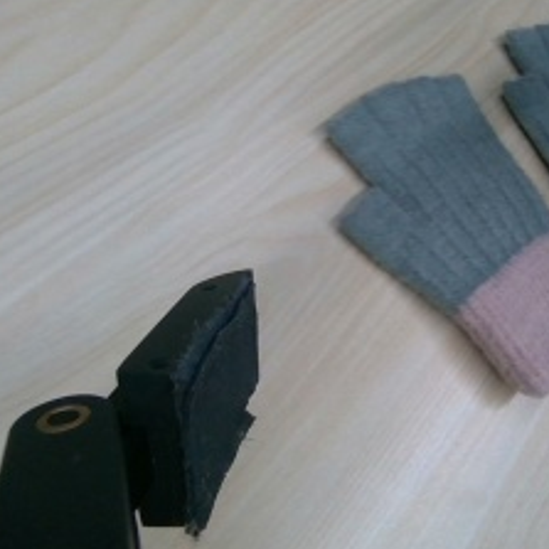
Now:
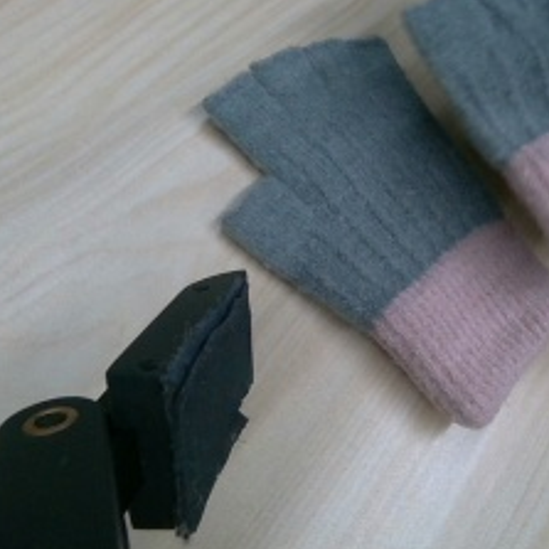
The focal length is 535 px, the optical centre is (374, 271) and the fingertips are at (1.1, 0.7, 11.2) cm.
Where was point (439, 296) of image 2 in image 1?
[510, 290]
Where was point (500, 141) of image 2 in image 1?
out of view
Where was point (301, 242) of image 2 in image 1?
[402, 241]
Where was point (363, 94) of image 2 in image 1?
[447, 123]
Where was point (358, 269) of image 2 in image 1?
[446, 265]
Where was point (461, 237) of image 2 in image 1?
[526, 244]
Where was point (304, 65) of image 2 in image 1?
[402, 98]
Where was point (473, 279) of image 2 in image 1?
[537, 278]
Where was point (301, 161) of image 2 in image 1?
[400, 176]
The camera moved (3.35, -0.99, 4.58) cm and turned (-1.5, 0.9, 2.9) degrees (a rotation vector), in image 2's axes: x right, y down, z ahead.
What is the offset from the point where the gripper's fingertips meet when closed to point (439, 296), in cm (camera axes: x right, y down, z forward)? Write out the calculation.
Same point in image 1: (510, 290)
Lens distortion: small
Without the rotation = (510, 290) rotated by (1.5, -0.9, -2.9) degrees = (501, 269)
Parallax in x = 501 - 439 = 62 px
Pixels from centre = 501 - 374 = 127 px
Depth = (focal length * move right - pixels from centre * move ahead) / parallax = (535 * 3.35 - 127 * 4.58) / 62 = (1792.25 - 581.66) / 62 = 1210.59 / 62 = 19.5 cm
Right of the camera = (x - centre x) * depth / focal length = (439 - 374) * 19.5 / 535 = 2.4 cm
Down from the camera = (y - centre y) * depth / focal length = (296 - 271) * 19.5 / 535 = 0.9 cm
From the fingertips = (right, down, depth) - fingertips = (2.4, 0.9, 19.5) - (1.1, 0.7, 11.2) = (1.3, 0.2, 8.3) cm
If I closed now, would that point be between the fingertips? no
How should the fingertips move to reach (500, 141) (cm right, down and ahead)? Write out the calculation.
Same point in image 1: out of view, so can't triangulate
Estimated depth ≈ 18.0 cm
Right of the camera = (x - centre x) * depth / focal length = (500 - 374) * 18.0 / 535 = 4.2 cm
Down from the camera = (y - centre y) * depth / focal length = (141 - 271) * 18.0 / 535 = -4.4 cm
From the fingertips = (right, down, depth) - fingertips = (4.2, -4.4, 18.0) - (1.1, 0.7, 11.2) = (3.1, -5.1, 6.8) cm
If I closed now, would that point be between the fingertips? no
